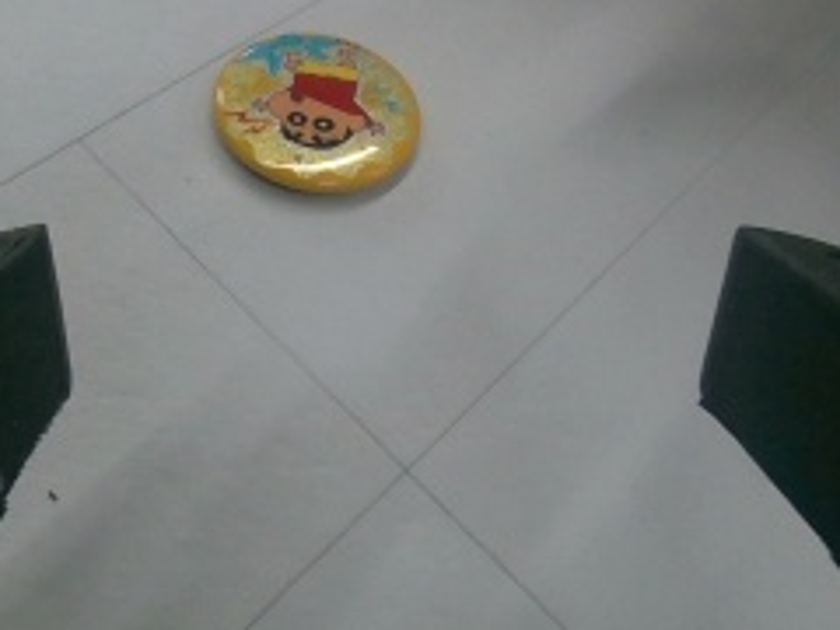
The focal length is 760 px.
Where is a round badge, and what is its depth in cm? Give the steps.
Position in the image: (316, 106)
Edge pixels: (218, 113), (418, 113)
Size in the image = 418 - 218 = 200 px
Physical size ≈ 4.2 cm
Distance from the camera = focal length * physical size / size in the image = 760 * 4.2 / 200 = 16.0 cm
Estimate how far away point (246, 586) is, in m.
0.121
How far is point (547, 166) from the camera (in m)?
0.168
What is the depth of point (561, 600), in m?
0.127
